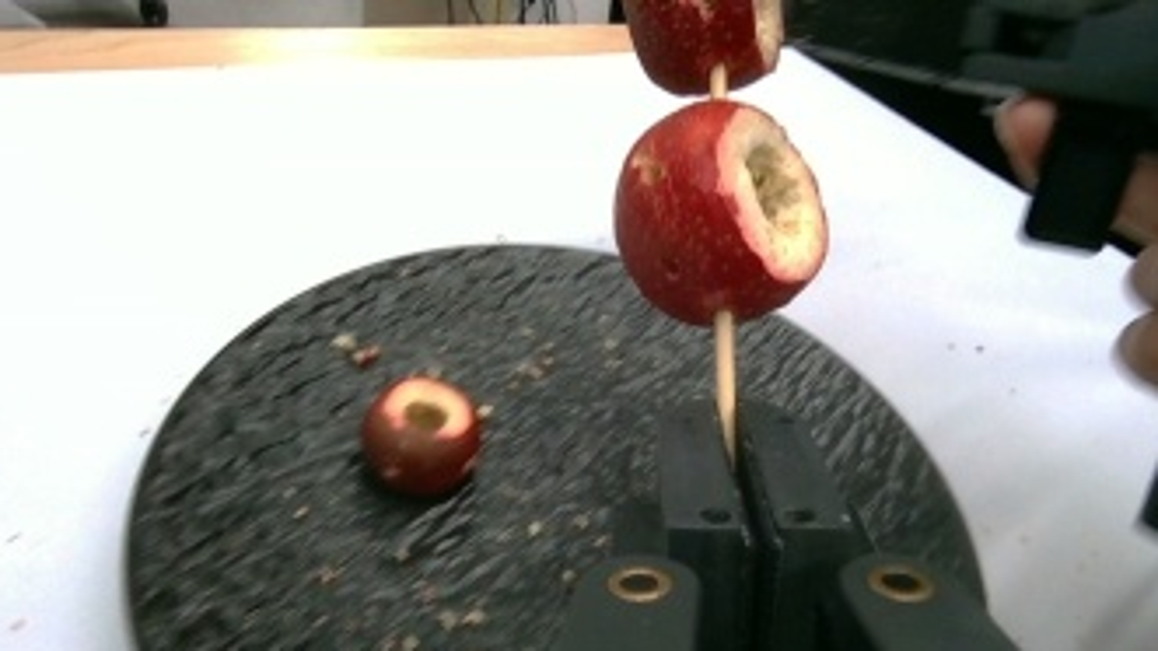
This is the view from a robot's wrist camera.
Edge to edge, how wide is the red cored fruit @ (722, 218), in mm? I'd estimate 24 mm.
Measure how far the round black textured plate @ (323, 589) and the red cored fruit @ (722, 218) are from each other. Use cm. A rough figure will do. Around 13 cm, point to point.
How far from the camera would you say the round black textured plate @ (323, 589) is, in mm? 166 mm.
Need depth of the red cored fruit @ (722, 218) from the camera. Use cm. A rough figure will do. It's about 8 cm away.
